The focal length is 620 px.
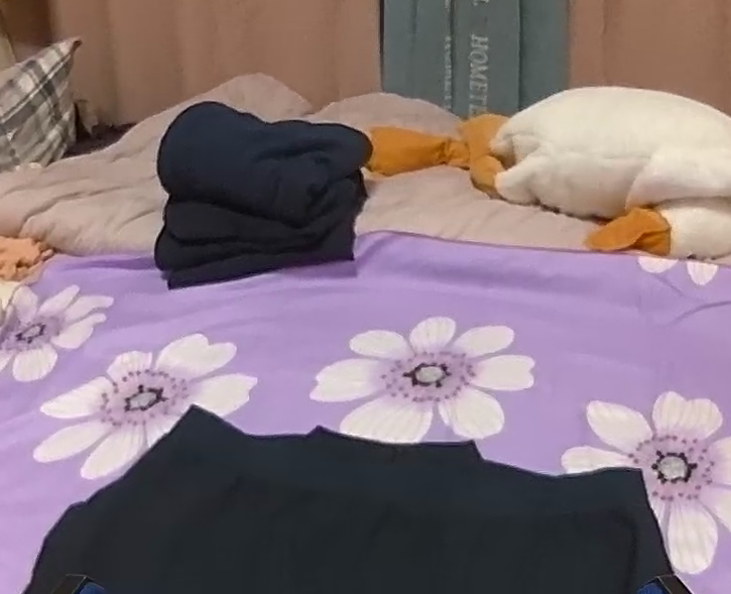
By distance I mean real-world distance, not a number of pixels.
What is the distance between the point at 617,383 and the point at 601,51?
3.333 ft

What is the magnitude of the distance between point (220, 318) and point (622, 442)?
54.7 centimetres

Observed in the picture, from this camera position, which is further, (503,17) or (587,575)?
(503,17)

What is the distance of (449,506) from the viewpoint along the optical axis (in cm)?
51.3

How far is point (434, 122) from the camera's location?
1.424 m

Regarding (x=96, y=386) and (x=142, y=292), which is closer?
(x=96, y=386)

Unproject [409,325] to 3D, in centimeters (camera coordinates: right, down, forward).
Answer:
(5.8, 3.7, 81.7)

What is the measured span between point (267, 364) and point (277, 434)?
0.129 m

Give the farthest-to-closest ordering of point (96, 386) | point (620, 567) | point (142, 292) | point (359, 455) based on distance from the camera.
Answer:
1. point (142, 292)
2. point (96, 386)
3. point (359, 455)
4. point (620, 567)

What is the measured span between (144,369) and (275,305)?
20.8 cm

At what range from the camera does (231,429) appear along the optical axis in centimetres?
61.1

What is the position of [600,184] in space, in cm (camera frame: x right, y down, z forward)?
(36.5, -18.7, 91.9)

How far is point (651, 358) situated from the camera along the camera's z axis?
2.416 ft

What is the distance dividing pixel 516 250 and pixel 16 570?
76.0 centimetres

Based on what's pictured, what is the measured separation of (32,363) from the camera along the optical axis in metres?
0.775

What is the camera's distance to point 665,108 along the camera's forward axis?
88.3 centimetres

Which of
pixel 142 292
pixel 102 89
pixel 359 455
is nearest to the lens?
pixel 359 455

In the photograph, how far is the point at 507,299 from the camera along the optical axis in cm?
86.0

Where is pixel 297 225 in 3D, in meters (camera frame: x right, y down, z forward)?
(-0.099, -0.107, 0.913)

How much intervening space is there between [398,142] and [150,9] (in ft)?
3.073

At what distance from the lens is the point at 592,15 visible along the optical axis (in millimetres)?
1324

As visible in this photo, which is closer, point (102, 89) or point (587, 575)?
point (587, 575)

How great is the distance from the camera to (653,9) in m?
1.268
